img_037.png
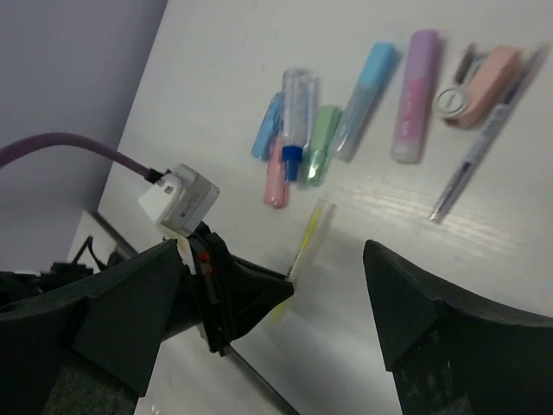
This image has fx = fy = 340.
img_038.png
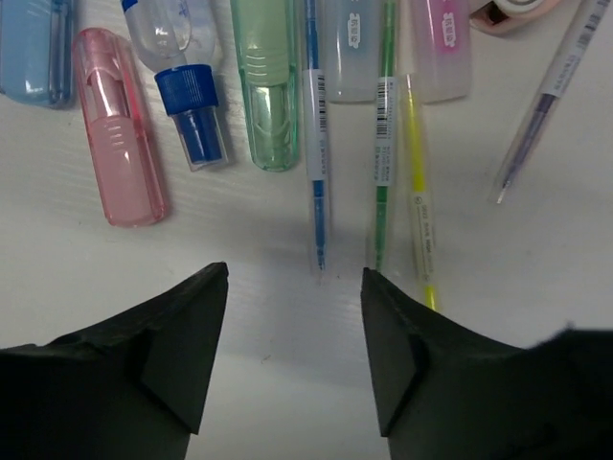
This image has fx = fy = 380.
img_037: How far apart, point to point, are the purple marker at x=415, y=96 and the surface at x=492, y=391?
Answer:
28.6cm
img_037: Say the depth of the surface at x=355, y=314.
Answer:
31.1cm
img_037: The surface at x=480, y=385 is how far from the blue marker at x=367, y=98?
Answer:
30.8cm
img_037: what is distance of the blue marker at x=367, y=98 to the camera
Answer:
33.4cm
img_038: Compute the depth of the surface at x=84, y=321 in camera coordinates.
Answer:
19.5cm
